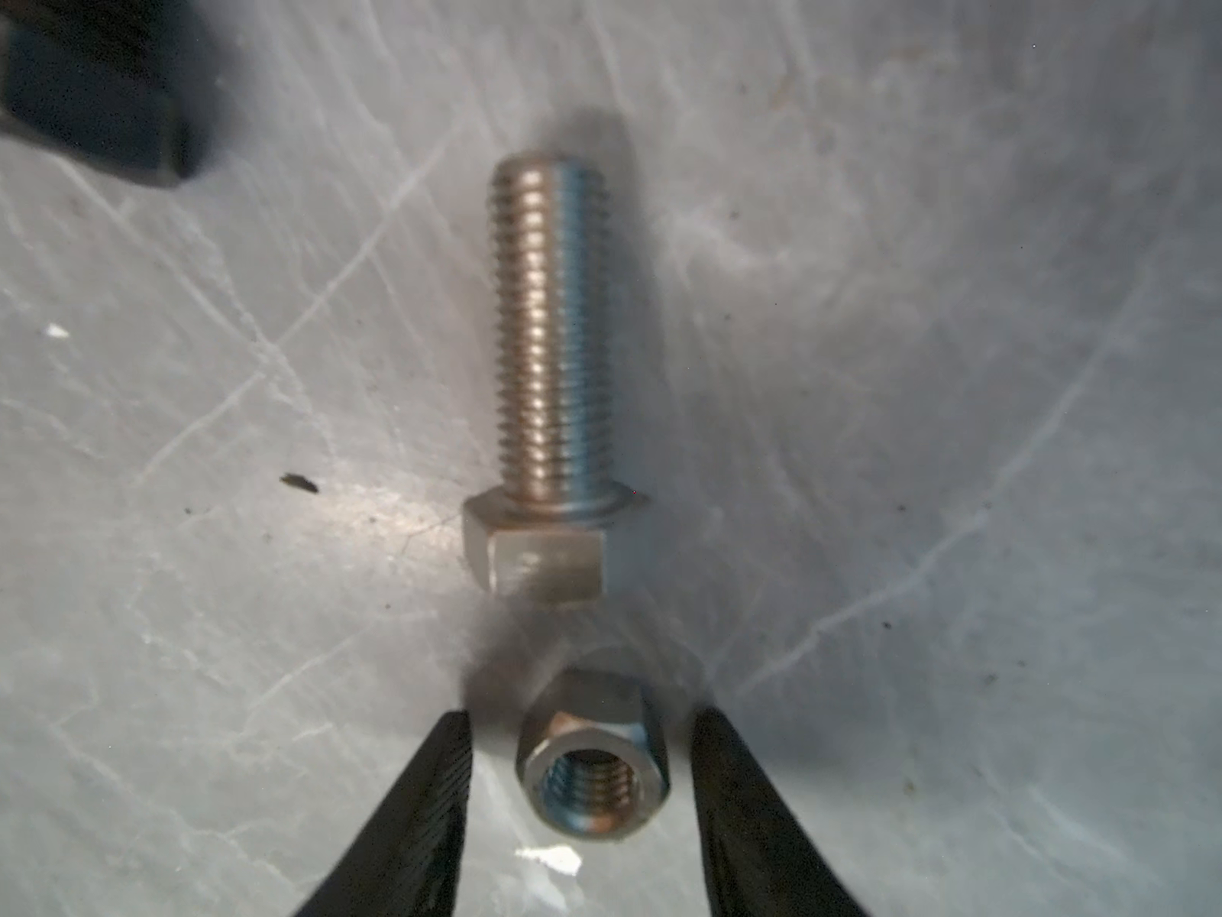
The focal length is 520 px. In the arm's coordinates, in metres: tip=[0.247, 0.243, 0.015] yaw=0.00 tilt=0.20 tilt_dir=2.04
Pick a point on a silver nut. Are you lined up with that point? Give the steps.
Silver nut: at (593, 767)
Going straight down, the gripper lands at: (574, 739)
Offset right in the picture ≈ 0.003 m
Offset up in the picture ≈ -0.003 m
Picture right, in the arm's axes = (cos(yaw), sin(yaw)) = (cos(0.00), sin(0.00)) = (1.000, 0.000)
Picture up, in the arm's axes = (-sin(yaw), cos(yaw)) = (0.000, 1.000)
Move = offset right * picture right + offset up * picture up = 0.003 * (1.000, 0.000) + (-0.003) * (0.000, 1.000) = (0.003, -0.003) m
Target = tip + move = (0.247, 0.243) + (0.003, -0.003) = (0.250, 0.240) m
Distance to move = sqrt(0.003^2 + (-0.003)^2) = 0.004 m
Lined up (within 0.02 m)? 0.004 < 0.02, so yes
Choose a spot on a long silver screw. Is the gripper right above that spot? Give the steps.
Long silver screw: at (554, 334)
Going straight down, the gripper lands at: (574, 739)
Offset right in the picture ≈ -0.001 m
Offset up in the picture ≈ 0.070 m
Picture right, in the arm's axes = (cos(yaw), sin(yaw)) = (cos(0.00), sin(0.00)) = (1.000, 0.000)
Picture up, in the arm's axes = (-sin(yaw), cos(yaw)) = (0.000, 1.000)
Move = offset right * picture right + offset up * picture up = -0.001 * (1.000, 0.000) + 0.070 * (0.000, 1.000) = (-0.001, 0.070) m
Target = tip + move = (0.247, 0.243) + (-0.001, 0.070) = (0.246, 0.313) m
Distance to move = sqrt((-0.001)^2 + 0.070^2) = 0.070 m
Lined up (within 0.02 m)? 0.070 >= 0.02, so no
